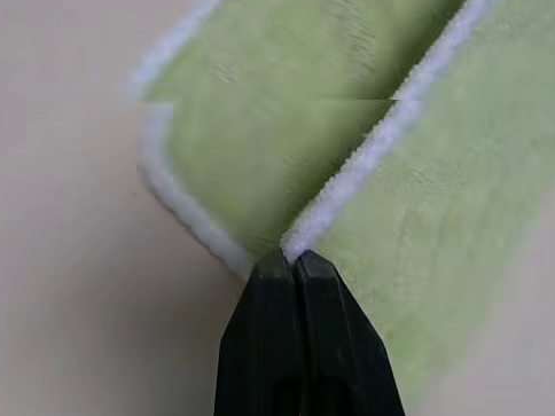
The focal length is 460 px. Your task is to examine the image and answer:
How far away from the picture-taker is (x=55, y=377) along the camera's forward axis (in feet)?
0.586

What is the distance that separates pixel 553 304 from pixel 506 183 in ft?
0.194

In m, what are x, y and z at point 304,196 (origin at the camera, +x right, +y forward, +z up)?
(0.011, 0.190, 0.005)

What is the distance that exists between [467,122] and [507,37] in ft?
0.134

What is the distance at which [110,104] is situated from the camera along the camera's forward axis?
0.207 meters

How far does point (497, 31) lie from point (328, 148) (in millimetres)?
80

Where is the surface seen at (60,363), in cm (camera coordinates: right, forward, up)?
(-9.0, 18.0, -6.5)

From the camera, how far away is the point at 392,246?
0.168 meters

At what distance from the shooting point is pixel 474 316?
0.193 m

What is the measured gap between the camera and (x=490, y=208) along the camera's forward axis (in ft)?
0.590

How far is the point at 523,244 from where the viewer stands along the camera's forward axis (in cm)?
19.8

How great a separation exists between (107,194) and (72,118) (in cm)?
4.1

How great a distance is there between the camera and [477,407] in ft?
0.610

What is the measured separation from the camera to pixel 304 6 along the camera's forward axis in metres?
0.215

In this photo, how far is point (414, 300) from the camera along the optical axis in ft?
0.555

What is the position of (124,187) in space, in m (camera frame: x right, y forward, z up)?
(-0.068, 0.198, 0.009)

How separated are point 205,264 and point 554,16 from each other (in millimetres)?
177

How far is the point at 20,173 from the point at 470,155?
19.3 centimetres
